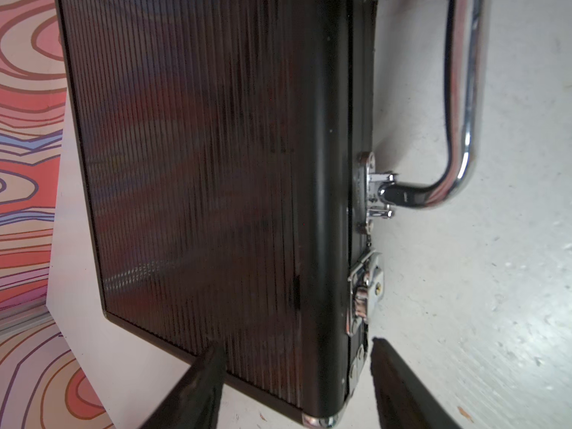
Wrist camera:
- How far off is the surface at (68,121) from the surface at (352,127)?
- 16.0 inches
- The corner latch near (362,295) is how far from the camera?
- 4.0 inches
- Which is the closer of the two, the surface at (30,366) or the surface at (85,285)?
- the surface at (85,285)
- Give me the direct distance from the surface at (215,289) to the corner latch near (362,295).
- 2.8 inches
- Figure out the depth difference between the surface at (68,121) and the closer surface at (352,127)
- 9.8 inches
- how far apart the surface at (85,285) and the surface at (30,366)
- 9.2 inches
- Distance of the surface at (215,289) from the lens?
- 5.0 inches
